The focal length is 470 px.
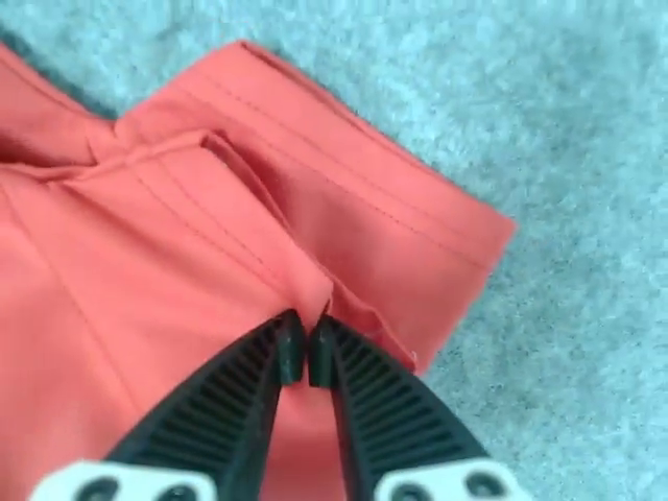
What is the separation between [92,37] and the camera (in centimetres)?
11.8

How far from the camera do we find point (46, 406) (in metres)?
0.136

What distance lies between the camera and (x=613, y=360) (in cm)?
17.5

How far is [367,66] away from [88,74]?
0.073 m

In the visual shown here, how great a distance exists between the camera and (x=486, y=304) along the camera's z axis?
16.0 cm

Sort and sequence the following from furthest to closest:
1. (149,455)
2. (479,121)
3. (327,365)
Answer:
1. (479,121)
2. (327,365)
3. (149,455)

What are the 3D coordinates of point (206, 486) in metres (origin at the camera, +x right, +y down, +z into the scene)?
(-0.021, 0.036, 0.072)

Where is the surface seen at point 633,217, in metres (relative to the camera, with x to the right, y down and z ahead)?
(0.098, -0.011, 0.161)

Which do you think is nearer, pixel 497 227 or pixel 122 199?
pixel 122 199

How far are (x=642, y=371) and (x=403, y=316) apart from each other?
0.105 metres

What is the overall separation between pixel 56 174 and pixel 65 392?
0.206 ft

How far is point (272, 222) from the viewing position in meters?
0.125

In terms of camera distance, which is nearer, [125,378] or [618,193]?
[125,378]

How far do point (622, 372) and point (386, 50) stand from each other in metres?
0.145

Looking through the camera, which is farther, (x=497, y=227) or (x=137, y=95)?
(x=497, y=227)

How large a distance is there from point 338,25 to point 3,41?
84 mm

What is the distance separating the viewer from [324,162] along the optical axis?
131 mm

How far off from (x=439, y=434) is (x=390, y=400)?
0.041 feet

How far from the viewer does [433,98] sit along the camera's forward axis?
13.8 centimetres

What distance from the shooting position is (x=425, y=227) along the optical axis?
0.139 meters

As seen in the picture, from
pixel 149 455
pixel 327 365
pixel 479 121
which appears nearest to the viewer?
pixel 149 455

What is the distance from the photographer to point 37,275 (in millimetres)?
126

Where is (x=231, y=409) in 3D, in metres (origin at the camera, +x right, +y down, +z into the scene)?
(-0.022, 0.031, 0.093)
